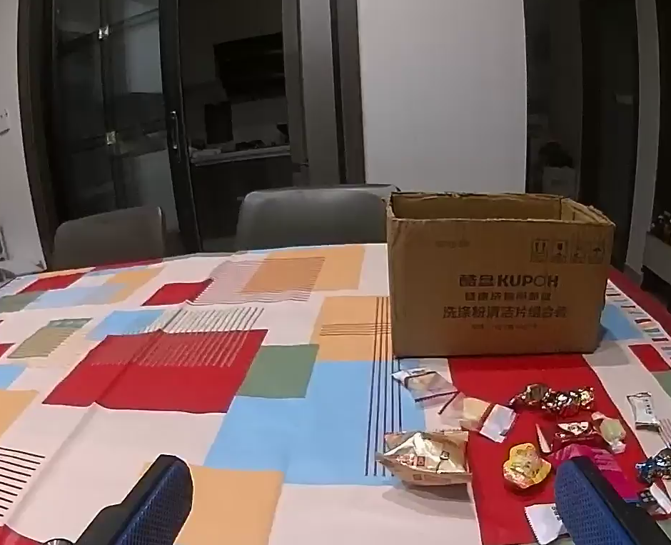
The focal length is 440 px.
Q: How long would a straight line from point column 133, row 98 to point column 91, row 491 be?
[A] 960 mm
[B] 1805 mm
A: B
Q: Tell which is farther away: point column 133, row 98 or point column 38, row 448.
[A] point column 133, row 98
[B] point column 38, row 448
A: A
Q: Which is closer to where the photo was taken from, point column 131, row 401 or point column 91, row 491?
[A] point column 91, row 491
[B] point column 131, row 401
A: A
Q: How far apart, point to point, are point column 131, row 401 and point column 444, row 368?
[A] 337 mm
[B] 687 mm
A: A
